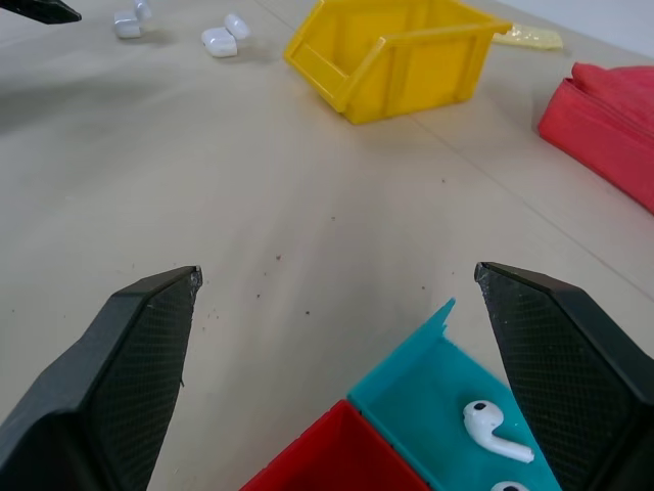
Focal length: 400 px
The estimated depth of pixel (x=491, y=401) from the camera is 19 centimetres.
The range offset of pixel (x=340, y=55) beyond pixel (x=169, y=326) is 35 centimetres.
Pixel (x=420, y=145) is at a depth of 36 centimetres.
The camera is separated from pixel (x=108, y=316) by 7 centimetres.
